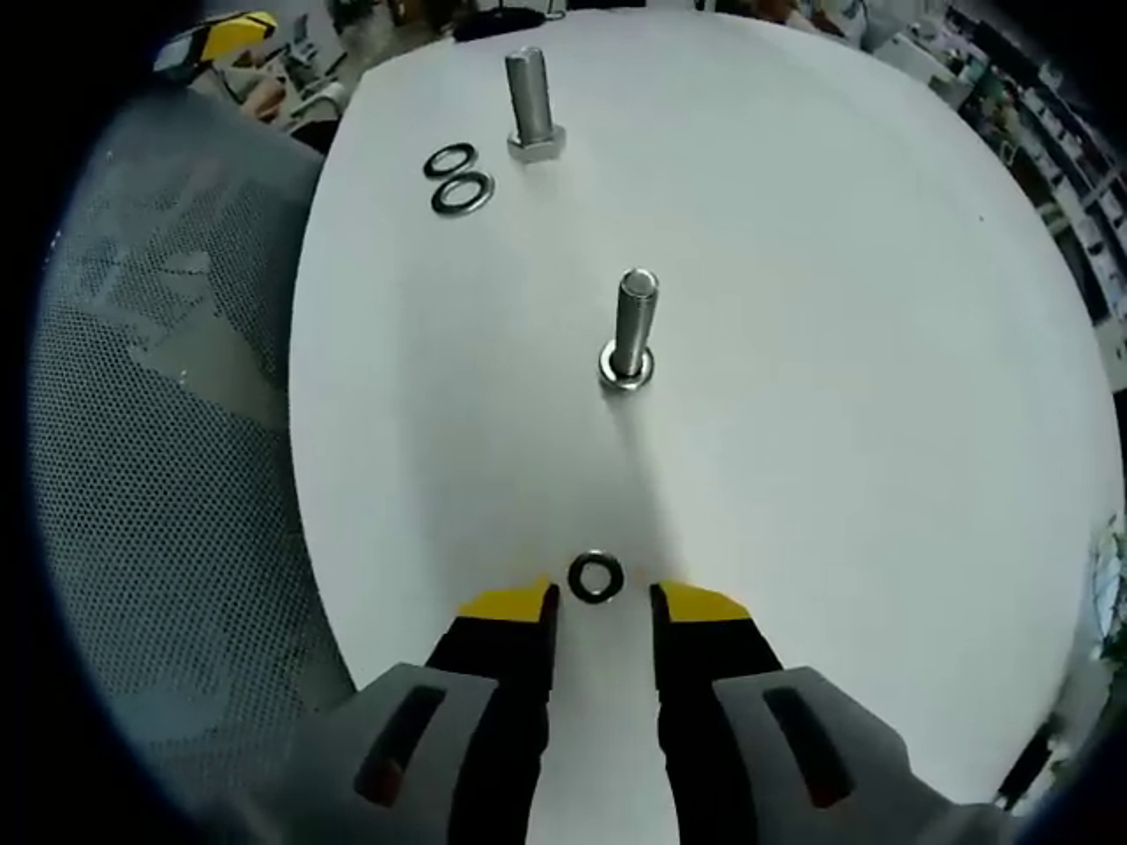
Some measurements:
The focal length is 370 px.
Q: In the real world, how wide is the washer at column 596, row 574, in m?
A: 0.020 m
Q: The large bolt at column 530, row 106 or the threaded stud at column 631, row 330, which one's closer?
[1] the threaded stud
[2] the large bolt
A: 1
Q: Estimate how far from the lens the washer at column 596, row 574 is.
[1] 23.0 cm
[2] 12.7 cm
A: 2
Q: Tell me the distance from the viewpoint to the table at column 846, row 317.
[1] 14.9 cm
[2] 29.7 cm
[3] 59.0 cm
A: 1
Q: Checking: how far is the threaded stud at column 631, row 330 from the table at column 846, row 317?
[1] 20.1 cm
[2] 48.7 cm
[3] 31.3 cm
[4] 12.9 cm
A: 4
